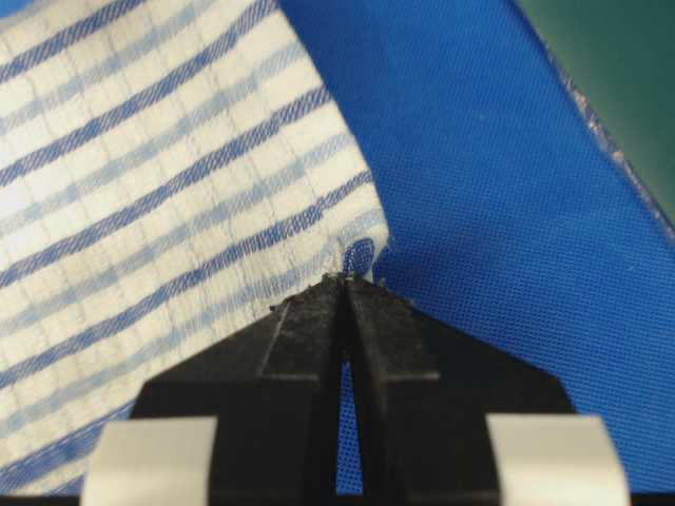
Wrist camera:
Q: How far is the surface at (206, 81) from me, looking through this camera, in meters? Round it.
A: Its depth is about 0.21 meters.
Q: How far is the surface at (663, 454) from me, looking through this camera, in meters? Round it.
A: Its depth is about 0.20 meters.
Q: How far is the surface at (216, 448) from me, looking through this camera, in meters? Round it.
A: Its depth is about 0.08 meters.
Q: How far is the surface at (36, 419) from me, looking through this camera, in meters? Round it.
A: Its depth is about 0.19 meters.
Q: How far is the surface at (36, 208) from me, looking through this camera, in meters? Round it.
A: Its depth is about 0.21 meters.
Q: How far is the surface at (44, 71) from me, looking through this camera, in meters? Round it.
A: Its depth is about 0.21 meters.
